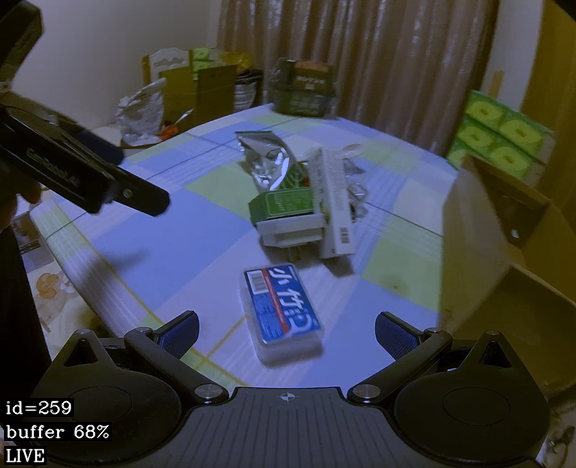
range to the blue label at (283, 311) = 8 inches.
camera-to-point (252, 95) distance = 60 inches.
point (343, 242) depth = 11 inches.
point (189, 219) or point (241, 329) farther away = Point (189, 219).
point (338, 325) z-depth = 10 inches.
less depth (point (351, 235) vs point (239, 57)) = Point (351, 235).
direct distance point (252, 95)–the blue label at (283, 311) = 66 inches.
